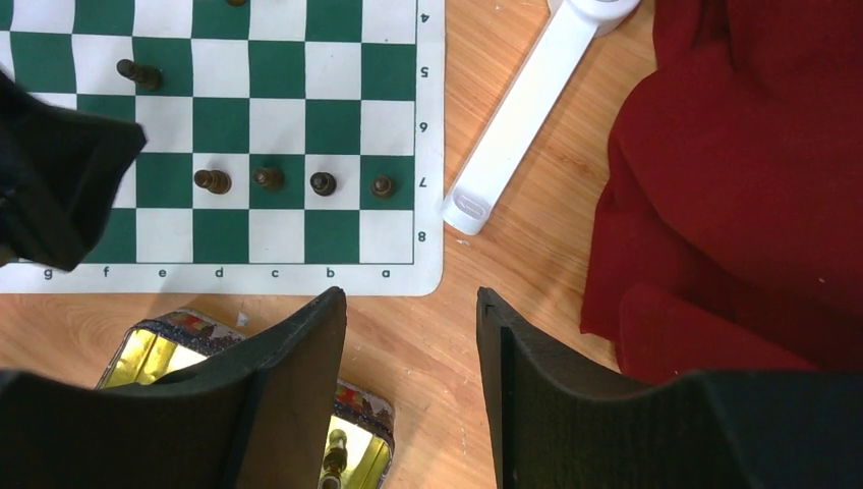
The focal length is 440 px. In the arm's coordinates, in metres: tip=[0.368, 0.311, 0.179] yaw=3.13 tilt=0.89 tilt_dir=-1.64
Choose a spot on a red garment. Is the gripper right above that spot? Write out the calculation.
Red garment: pixel (774, 223)
Where the gripper would land: (404, 275)
Error right in the image ~ 0.152 m
Error up in the image ~ 0.028 m
Image right, in the arm's axes = (cos(yaw), sin(yaw)) = (cos(3.13), sin(3.13)) = (-1.000, 0.012)
Image up, in the arm's axes = (-sin(yaw), cos(yaw)) = (-0.012, -1.000)
Move = error right * image right + error up * image up = 0.152 * (-1.000, 0.012) + 0.028 * (-0.012, -1.000) = (-0.152, -0.026) m
Goal = tip + move = (0.368, 0.311) + (-0.152, -0.026) = (0.216, 0.285) m
Distance to move = sqrt((-0.152)**2 + (-0.026)**2) = 0.154 m
Lined up (within 0.02 m)? 0.154 >= 0.02, so no
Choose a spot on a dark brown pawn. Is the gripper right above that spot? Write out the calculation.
Dark brown pawn: pixel (211, 178)
Where the gripper would land: (404, 275)
Error right in the image ~ -0.120 m
Error up in the image ~ 0.062 m
Image right, in the arm's axes = (cos(yaw), sin(yaw)) = (cos(3.13), sin(3.13)) = (-1.000, 0.012)
Image up, in the arm's axes = (-sin(yaw), cos(yaw)) = (-0.012, -1.000)
Move = error right * image right + error up * image up = -0.120 * (-1.000, 0.012) + 0.062 * (-0.012, -1.000) = (0.119, -0.063) m
Goal = tip + move = (0.368, 0.311) + (0.119, -0.063) = (0.487, 0.248) m
Distance to move = sqrt(0.119**2 + (-0.063)**2) = 0.135 m
Lined up (within 0.02 m)? 0.135 >= 0.02, so no
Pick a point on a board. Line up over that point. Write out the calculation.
Board: pixel (300, 92)
Where the gripper would land: (404, 275)
Error right in the image ~ -0.069 m
Error up in the image ~ 0.123 m
Image right, in the arm's axes = (cos(yaw), sin(yaw)) = (cos(3.13), sin(3.13)) = (-1.000, 0.012)
Image up, in the arm's axes = (-sin(yaw), cos(yaw)) = (-0.012, -1.000)
Move = error right * image right + error up * image up = -0.069 * (-1.000, 0.012) + 0.123 * (-0.012, -1.000) = (0.068, -0.124) m
Goal = tip + move = (0.368, 0.311) + (0.068, -0.124) = (0.436, 0.187) m
Distance to move = sqrt(0.068**2 + (-0.124)**2) = 0.141 m
Lined up before the move (within 0.02 m)? 0.141 >= 0.02, so no
